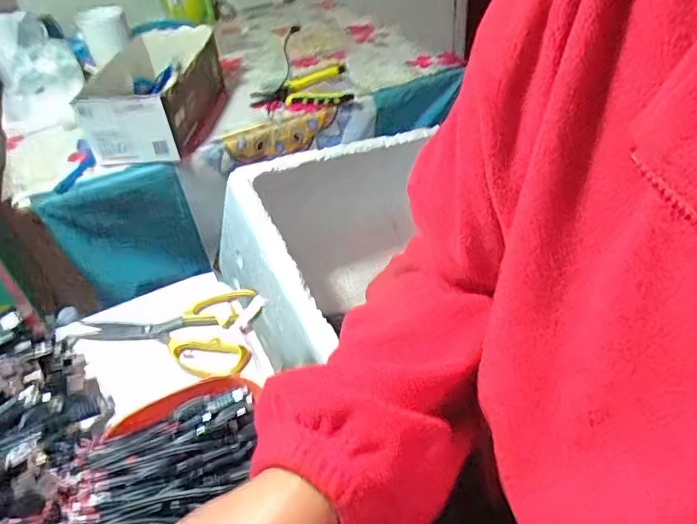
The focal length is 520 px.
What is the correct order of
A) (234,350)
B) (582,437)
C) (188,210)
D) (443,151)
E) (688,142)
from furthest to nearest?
(188,210) > (234,350) > (443,151) > (582,437) > (688,142)

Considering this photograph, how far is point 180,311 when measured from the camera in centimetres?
52.0

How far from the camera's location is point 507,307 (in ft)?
0.865

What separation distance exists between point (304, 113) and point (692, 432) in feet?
2.277

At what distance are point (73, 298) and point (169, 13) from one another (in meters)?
0.614

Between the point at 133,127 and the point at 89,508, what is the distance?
483 mm

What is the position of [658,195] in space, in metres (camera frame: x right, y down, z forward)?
(0.116, -0.025, 0.196)

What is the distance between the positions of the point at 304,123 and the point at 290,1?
0.641 m

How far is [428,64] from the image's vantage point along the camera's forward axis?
0.883 metres

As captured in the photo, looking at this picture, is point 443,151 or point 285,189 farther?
point 285,189

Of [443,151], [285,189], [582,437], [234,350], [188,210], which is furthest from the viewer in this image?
[188,210]

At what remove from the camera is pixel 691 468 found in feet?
0.651

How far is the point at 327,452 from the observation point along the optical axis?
264 millimetres

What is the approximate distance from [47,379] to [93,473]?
117 millimetres

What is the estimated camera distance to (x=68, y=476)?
35.9cm

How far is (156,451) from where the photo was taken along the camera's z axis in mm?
376

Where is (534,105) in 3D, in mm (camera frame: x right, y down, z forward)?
(85, -71, 238)

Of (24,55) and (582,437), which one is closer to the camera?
(582,437)

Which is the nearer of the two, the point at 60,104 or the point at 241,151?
the point at 241,151

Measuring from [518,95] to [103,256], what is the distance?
0.690 m

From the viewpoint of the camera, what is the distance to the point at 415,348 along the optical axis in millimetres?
309

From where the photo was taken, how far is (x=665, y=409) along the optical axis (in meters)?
0.208

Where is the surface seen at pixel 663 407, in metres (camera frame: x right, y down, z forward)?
(0.126, 0.058, 0.208)
